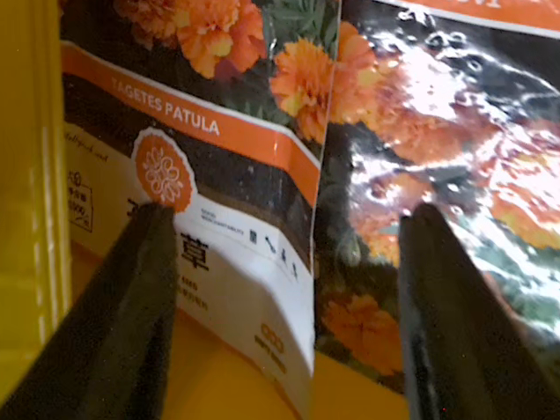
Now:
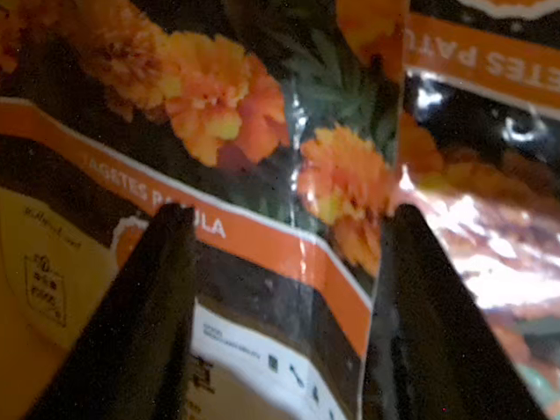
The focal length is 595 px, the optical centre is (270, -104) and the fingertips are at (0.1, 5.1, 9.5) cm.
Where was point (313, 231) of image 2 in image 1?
[283, 123]
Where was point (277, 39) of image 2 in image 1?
out of view
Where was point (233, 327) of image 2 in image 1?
[224, 209]
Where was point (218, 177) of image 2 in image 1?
[215, 87]
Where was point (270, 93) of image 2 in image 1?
[253, 17]
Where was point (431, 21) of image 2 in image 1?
out of view
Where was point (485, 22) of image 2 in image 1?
out of view
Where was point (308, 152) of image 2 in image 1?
[280, 61]
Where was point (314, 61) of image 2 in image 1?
out of view
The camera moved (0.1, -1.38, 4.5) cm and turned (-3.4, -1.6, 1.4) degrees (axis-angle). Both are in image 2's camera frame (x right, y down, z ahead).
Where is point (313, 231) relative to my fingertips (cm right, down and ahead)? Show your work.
In image 1: (283, 123)
Lens distortion: small
Without the rotation = (283, 123) rotated by (3.4, 1.6, -1.4) degrees = (304, 83)
Shift in y = 83 - 231 = -148 px
Pixels from centre = 83 - (-104) = 187 px
Depth = (focal length · move down - pixels from centre · move ahead) / shift = (595 · (-1.38) - 187 · 4.5) / (-148) = (-821.1 - 841.5) / (-148) = -1662.6 / (-148) = 11.2 cm
Right of the camera ≈ 0.8 cm
Down from the camera ≈ 5.9 cm
From the fingertips = (right, down, depth) - fingertips = (0.8, 5.9, 11.2) - (0.1, 5.1, 9.5) = (0.7, 0.8, 1.7) cm
Between the fingers? maybe
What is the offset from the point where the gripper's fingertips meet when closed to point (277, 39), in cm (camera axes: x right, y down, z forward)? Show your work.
In image 1: out of view, so can't triangulate
Estimated depth ≈ 11.0 cm
Right of the camera = (x - centre x) · depth / focal length = (277 - 270) · 11.0 / 595 = 0.1 cm
Down from the camera = (y - centre y) · depth / focal length = (39 - (-104)) · 11.0 / 595 = 2.6 cm
From the fingertips = (right, down, depth) - fingertips = (0.1, 2.6, 11.0) - (0.1, 5.1, 9.5) = (0.0, -2.5, 1.5) cm
Between the fingers? no
